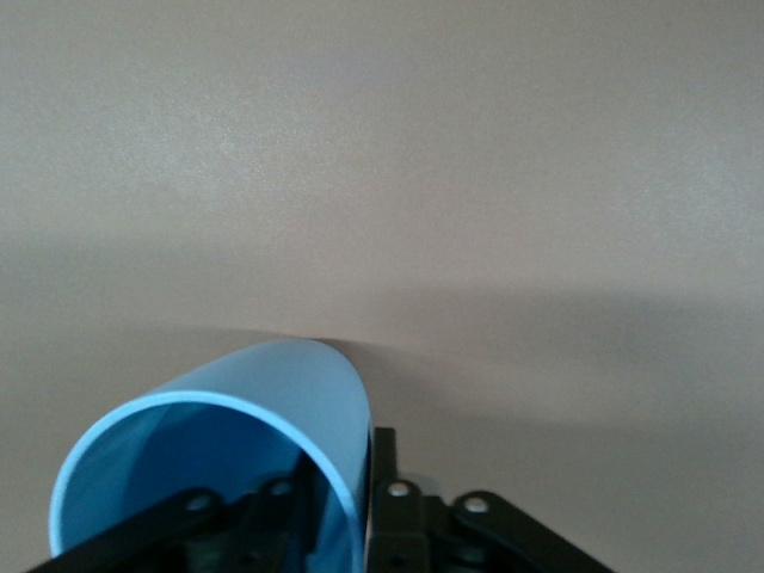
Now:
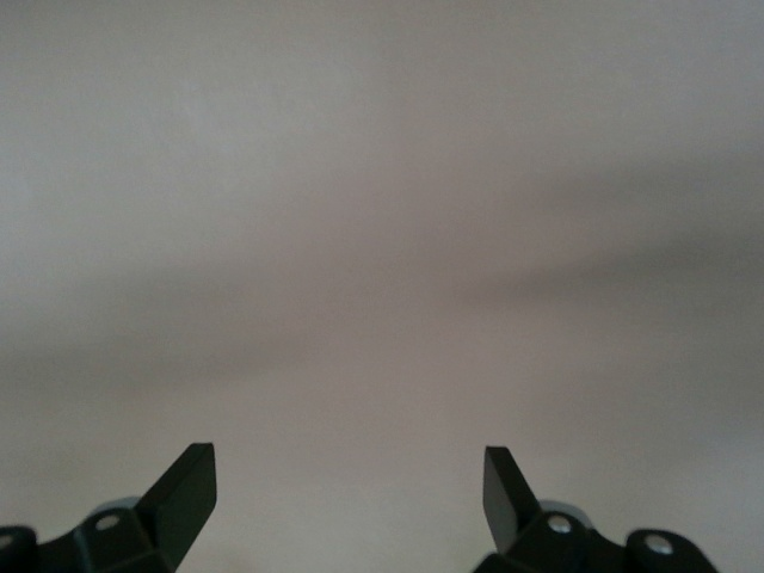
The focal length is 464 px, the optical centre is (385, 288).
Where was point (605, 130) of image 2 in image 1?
out of view
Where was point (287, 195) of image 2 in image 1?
[121, 310]
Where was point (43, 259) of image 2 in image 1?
out of view
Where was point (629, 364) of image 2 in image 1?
out of view
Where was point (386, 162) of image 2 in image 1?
[346, 315]
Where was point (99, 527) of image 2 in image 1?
on the gripper
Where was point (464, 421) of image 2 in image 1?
out of view
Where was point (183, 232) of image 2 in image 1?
out of view
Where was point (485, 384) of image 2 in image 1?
out of view
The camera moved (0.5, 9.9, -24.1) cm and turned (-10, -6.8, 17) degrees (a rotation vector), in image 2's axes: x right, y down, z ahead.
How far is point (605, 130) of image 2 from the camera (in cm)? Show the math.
Same point in image 1: out of view, so can't triangulate
Depth ≈ 41.9 cm
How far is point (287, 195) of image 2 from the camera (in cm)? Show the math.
Same point in image 1: (121, 310)
Lens distortion: small
Without the rotation = (121, 310) rotated by (10, 6.8, -17) degrees = (195, 295)
Parallax in y = 295 − 195 = 100 px
Pixels from centre = 295 − 288 = 7 px
Depth = (focal length × move down − pixels from centre × move ahead) ÷ parallax = (464 × 9.9 − 7 × (-24.1)) ÷ 100 = (4593.6 − (-168.7)) ÷ 100 = 4762.3 ÷ 100 = 47.6 cm
